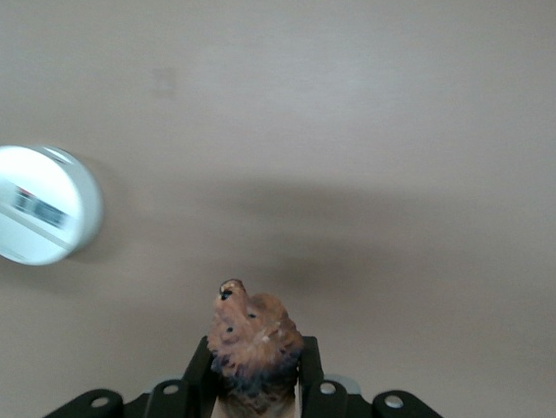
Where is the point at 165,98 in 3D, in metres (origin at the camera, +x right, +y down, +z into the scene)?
(-0.110, -0.107, 0.373)

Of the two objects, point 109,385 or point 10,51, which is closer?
point 10,51

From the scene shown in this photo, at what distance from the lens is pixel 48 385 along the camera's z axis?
1.481ft

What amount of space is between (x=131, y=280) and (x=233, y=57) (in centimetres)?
25.6

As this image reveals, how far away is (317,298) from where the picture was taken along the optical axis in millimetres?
401

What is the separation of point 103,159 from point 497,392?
0.49 m

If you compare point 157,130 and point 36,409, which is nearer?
point 157,130

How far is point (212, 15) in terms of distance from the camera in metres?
0.35

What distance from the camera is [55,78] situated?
1.238ft

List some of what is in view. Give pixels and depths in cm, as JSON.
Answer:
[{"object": "lion statue", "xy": [252, 333], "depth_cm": 12.9}]

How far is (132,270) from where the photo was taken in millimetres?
412

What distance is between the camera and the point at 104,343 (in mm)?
434

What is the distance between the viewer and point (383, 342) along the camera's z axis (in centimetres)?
40.6

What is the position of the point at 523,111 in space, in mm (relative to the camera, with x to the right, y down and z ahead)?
(227, -90, 348)

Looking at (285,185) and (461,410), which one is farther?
(461,410)

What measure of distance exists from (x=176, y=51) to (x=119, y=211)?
0.17 metres

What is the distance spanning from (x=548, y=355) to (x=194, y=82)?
0.46 meters

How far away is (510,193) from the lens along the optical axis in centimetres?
36.4
